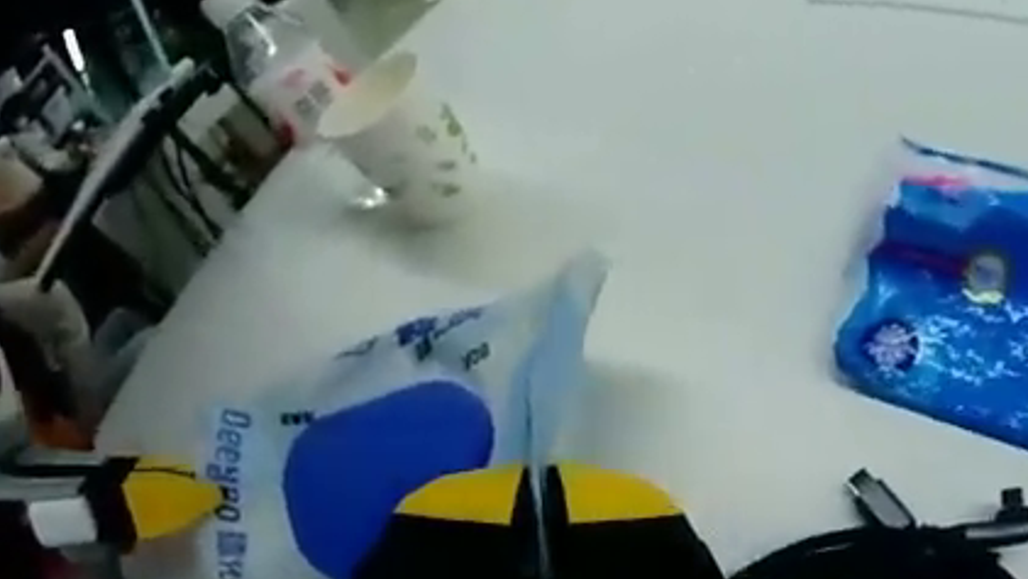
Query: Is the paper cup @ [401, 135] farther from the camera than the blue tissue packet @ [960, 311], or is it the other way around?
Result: paper cup
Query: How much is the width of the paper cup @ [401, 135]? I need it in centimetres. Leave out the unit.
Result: 5.4
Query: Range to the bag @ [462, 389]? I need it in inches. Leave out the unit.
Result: 6.3
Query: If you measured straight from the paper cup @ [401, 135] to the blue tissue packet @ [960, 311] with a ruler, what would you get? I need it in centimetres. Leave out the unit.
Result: 24.4
